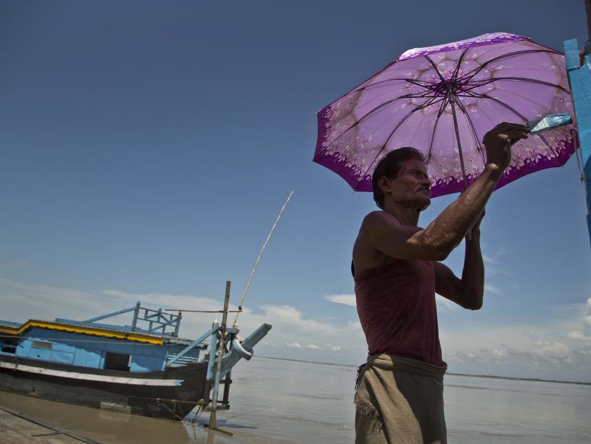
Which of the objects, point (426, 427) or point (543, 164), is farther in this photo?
point (543, 164)

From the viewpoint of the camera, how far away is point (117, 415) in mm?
12293

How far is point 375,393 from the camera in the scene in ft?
4.18

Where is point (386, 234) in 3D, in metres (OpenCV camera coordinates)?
(0.31, 0.04, 1.30)

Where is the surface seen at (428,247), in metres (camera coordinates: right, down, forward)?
(0.40, 0.08, 1.16)

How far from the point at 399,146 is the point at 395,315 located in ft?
4.52

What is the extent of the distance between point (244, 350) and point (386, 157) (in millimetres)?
11033

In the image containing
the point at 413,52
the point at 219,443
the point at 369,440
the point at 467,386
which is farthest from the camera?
the point at 467,386

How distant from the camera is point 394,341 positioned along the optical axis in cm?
132

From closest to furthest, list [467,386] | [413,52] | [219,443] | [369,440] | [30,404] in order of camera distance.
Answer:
1. [369,440]
2. [413,52]
3. [219,443]
4. [30,404]
5. [467,386]

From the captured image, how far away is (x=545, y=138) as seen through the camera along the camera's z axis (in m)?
2.30

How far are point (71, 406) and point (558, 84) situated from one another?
15741mm

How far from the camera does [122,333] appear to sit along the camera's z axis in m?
12.5

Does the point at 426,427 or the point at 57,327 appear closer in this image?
the point at 426,427

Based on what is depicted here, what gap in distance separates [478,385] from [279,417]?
75763 mm

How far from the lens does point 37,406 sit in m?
12.8

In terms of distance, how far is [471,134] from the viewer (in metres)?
2.36

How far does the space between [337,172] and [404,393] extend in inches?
67.2

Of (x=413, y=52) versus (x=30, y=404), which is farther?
(x=30, y=404)

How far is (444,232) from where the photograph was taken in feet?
3.74

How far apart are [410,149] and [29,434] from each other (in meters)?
5.32

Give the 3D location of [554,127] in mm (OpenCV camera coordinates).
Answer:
(944, -344, 1408)

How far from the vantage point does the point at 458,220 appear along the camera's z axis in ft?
3.74
